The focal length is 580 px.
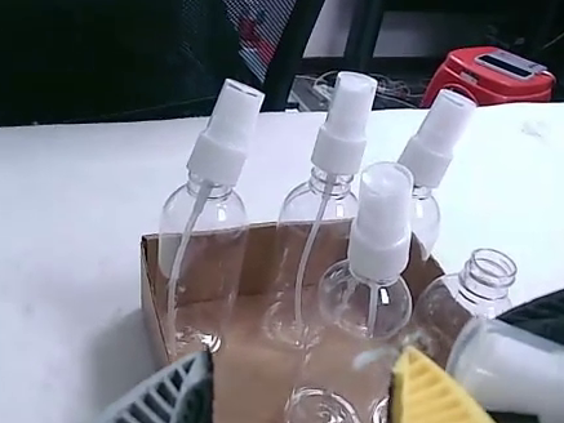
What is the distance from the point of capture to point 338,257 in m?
0.305

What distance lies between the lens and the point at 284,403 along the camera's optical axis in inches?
12.13

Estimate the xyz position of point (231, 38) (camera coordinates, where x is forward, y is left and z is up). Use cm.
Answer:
(70.8, 6.1, 20.8)

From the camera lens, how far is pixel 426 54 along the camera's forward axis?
263.5cm

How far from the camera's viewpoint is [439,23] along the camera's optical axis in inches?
101.23

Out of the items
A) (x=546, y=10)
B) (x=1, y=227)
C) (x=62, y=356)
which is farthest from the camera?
(x=546, y=10)

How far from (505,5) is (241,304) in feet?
8.184

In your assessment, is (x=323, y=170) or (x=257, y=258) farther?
(x=257, y=258)

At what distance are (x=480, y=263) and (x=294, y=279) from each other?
109mm

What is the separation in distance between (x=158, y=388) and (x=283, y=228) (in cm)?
20.4

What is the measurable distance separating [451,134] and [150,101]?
1.660 ft

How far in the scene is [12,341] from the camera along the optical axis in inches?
12.44

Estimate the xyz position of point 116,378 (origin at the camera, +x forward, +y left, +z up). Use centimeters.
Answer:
(30.6, 8.9, -9.0)

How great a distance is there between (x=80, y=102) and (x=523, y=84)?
5.185 ft

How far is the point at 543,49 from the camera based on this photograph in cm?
220.8

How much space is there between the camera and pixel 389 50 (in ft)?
8.483

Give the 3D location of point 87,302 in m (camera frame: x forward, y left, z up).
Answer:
(0.347, 0.118, -0.055)

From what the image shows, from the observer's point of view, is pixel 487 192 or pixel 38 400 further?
pixel 487 192

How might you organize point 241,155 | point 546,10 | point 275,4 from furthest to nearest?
point 546,10 → point 275,4 → point 241,155

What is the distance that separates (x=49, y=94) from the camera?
0.662 m

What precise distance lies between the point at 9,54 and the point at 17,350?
1.363 feet

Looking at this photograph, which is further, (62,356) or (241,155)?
(62,356)

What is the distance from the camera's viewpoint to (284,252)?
1.018ft
